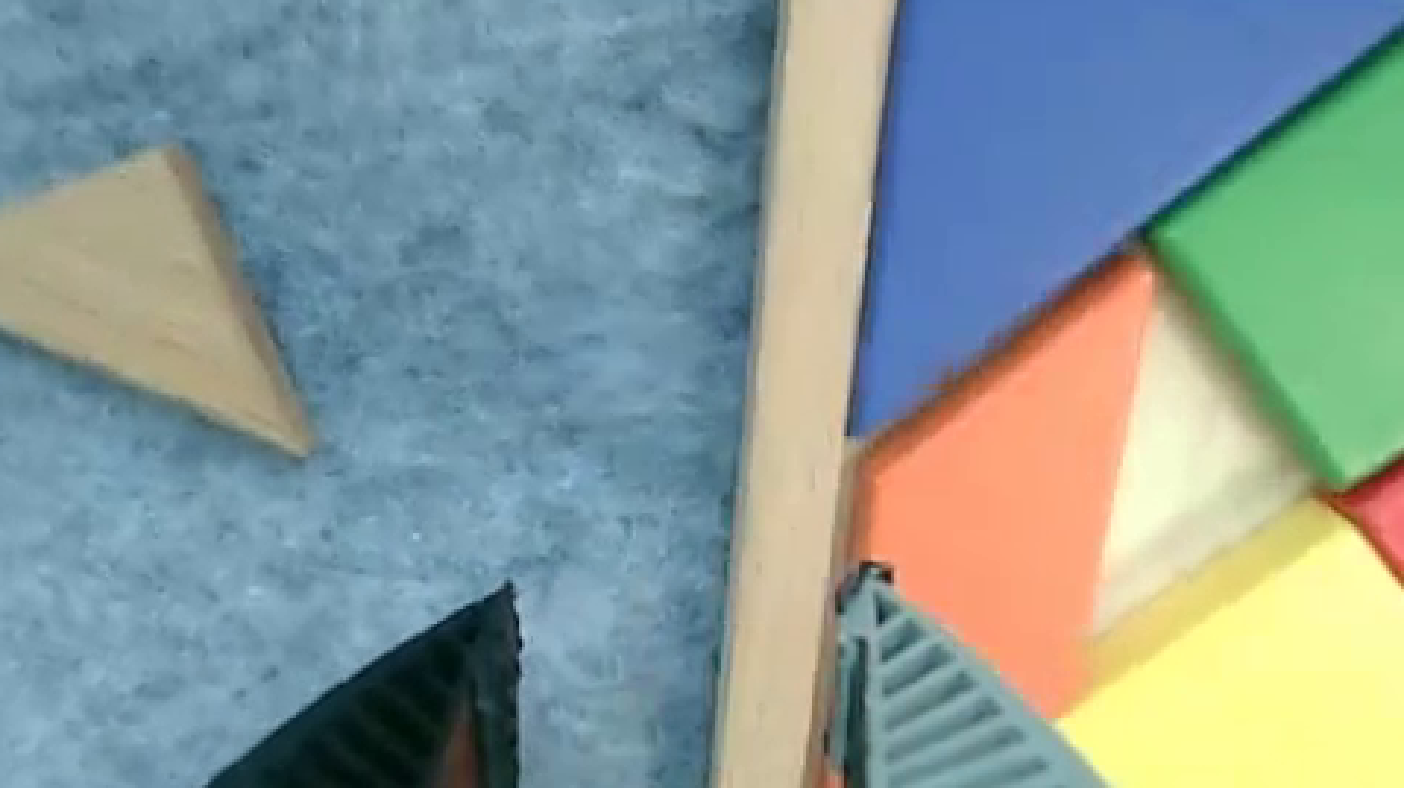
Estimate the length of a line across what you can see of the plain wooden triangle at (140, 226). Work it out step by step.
Actual size ~ 2.4 cm
Opposite edges: (82, 364), (174, 149)
Apparent size = sqrt((174 - 82)**2 + (364 - 149)**2) = 234 px
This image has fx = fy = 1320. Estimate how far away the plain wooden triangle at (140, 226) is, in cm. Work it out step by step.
Depth = focal length * actual size / apparent size = 1320 * 2.4 / 234 = 13.5 cm
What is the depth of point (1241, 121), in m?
0.124
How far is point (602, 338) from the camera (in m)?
0.142
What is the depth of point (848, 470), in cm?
13.9
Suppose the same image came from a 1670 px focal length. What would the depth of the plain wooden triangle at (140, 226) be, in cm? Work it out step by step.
Depth = focal length * actual size / apparent size = 1670 * 2.4 / 234 = 17.1 cm
